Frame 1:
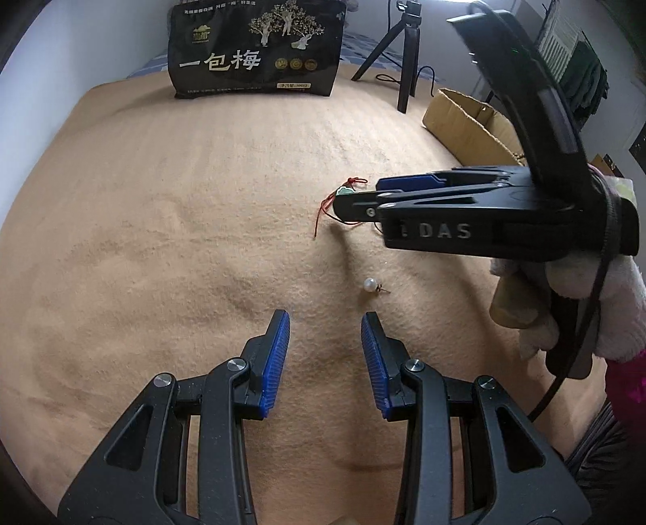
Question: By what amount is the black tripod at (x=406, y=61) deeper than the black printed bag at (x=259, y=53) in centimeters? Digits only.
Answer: 5

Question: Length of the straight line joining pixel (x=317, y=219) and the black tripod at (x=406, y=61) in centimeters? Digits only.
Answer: 33

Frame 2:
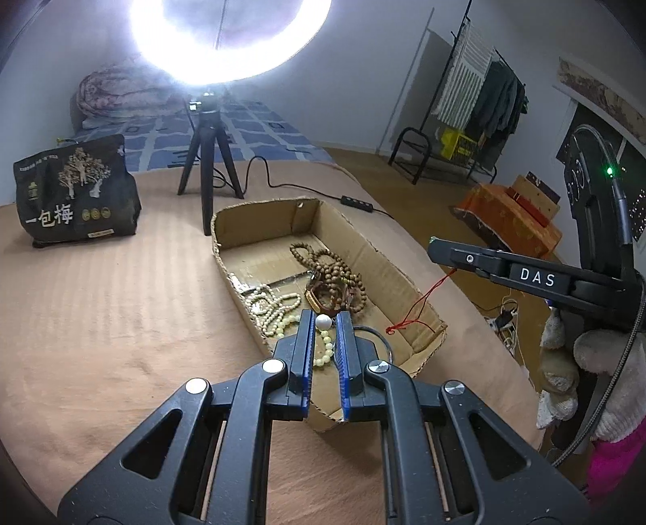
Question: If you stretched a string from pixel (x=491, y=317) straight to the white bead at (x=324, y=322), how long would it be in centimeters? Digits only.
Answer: 105

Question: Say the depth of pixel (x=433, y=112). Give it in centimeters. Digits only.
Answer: 152

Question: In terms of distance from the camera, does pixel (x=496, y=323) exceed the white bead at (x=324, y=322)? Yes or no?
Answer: Yes

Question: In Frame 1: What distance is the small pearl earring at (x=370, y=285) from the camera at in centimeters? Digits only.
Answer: 15

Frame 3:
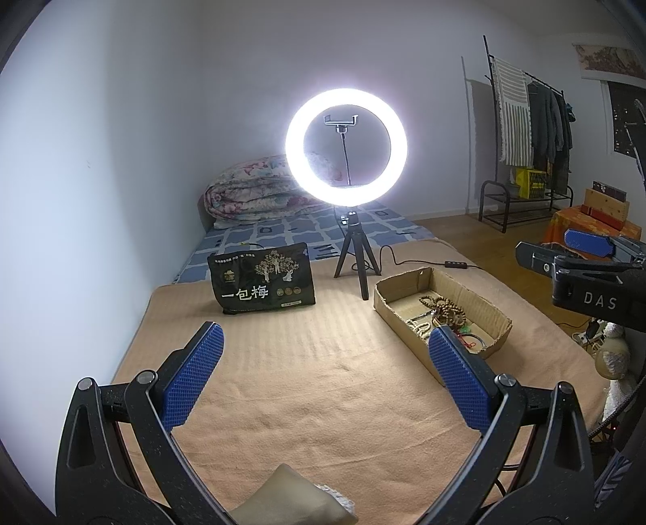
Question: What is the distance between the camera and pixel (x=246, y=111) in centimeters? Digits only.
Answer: 142

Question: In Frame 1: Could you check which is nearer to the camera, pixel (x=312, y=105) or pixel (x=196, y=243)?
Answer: pixel (x=196, y=243)

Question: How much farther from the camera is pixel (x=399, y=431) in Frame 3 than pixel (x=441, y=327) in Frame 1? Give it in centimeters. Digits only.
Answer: 13

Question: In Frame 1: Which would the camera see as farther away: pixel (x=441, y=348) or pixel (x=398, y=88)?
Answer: pixel (x=398, y=88)

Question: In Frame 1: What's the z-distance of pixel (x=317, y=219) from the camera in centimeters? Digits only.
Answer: 17

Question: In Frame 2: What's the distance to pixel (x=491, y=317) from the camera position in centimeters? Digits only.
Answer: 86

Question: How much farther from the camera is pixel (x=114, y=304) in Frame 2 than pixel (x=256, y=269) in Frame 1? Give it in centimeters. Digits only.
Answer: 6

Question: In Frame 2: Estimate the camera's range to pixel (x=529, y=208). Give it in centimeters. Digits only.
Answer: 131

